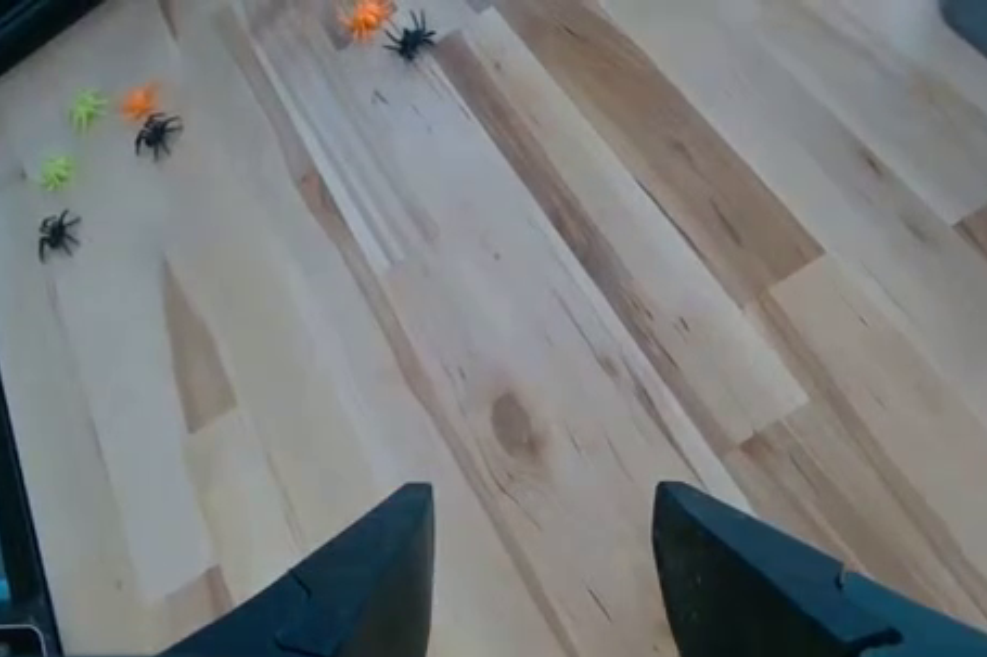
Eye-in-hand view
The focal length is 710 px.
To point right at the dark spider at pixel (415, 35), I need to shift 5.3 cm left and 10.5 cm up.
The forward distance from the fingertips along the gripper's axis to the dark spider at pixel (415, 35) is 35.5 cm.
